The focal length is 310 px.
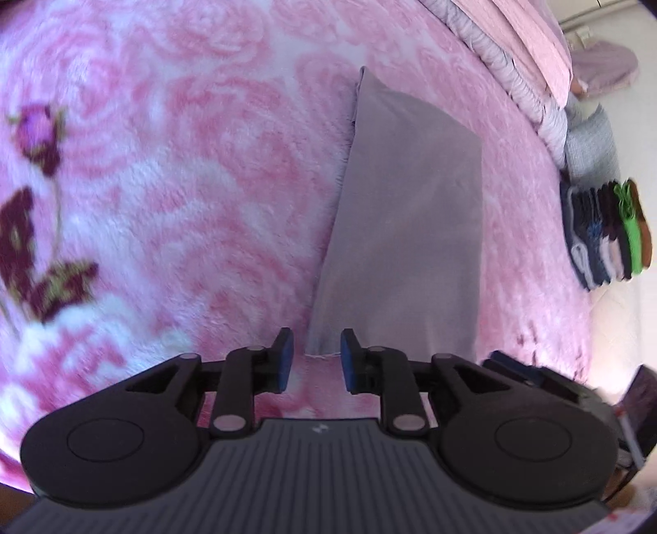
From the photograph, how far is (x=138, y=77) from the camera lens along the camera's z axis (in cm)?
15.8

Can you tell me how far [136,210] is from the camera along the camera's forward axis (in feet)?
0.497

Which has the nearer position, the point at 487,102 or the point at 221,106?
the point at 221,106

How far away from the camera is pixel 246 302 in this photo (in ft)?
0.587

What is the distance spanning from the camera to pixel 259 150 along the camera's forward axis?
200 millimetres

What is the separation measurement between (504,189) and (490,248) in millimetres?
157

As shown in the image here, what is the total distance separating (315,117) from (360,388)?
0.698 feet

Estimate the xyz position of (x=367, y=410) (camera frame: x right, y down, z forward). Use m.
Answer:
(0.034, 0.114, 0.211)

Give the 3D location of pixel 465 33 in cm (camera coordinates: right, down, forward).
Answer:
(32.9, -52.0, 49.8)

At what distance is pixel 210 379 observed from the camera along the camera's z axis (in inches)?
3.55

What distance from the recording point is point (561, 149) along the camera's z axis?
2.451ft

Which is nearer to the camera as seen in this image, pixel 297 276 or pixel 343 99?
pixel 297 276

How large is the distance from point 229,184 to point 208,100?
6.8 centimetres

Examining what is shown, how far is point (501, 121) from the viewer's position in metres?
0.526

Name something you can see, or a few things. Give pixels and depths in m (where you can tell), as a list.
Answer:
- grey pillow (591,148)
- folded grey cloth (403,229): 0.251 m
- pink rose-patterned blanket (184,185)

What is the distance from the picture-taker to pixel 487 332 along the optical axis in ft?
1.053

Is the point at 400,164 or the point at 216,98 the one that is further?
the point at 400,164

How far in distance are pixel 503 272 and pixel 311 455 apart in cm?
41.4
